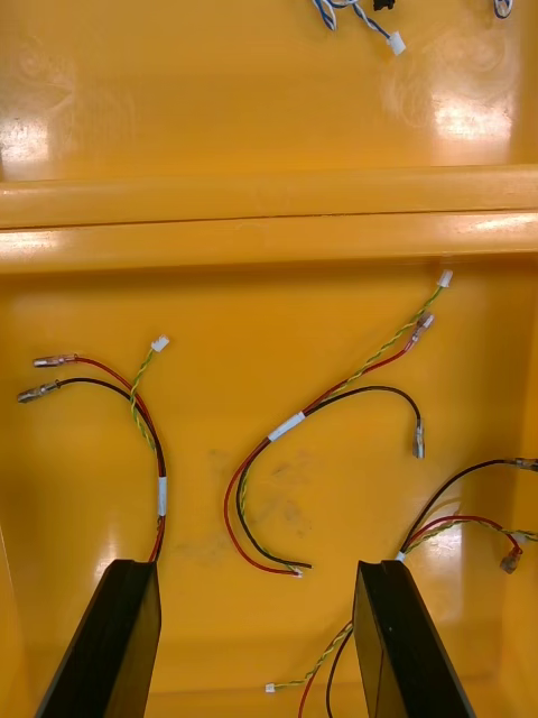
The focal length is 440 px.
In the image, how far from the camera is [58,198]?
15.3 cm

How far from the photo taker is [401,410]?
242 millimetres

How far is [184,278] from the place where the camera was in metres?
0.22

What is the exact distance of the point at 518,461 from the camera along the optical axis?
9.78 inches

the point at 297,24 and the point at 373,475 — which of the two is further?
the point at 373,475

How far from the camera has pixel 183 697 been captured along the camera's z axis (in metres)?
0.28

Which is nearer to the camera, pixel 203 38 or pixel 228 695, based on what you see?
pixel 203 38

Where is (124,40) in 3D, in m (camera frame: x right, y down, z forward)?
(-0.061, -0.143, 0.197)

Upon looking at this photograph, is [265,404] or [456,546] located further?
[456,546]

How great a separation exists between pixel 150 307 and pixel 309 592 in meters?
0.19

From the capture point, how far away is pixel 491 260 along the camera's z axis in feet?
0.74

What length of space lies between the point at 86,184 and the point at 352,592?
26.3 cm

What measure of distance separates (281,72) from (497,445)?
22.5cm

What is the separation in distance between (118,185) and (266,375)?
0.12 m

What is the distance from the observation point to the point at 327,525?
0.845 feet

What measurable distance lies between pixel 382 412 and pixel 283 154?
14.2 centimetres

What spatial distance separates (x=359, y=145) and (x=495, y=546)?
0.24m

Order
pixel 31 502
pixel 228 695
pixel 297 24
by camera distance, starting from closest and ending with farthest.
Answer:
1. pixel 297 24
2. pixel 31 502
3. pixel 228 695

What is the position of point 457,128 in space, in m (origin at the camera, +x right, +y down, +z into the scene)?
(0.095, -0.110, 0.209)

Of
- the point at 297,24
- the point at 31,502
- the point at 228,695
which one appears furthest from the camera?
the point at 228,695

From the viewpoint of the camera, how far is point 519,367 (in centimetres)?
23.9

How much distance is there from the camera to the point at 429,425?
0.24 m

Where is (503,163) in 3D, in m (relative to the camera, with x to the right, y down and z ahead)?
(0.119, -0.095, 0.214)
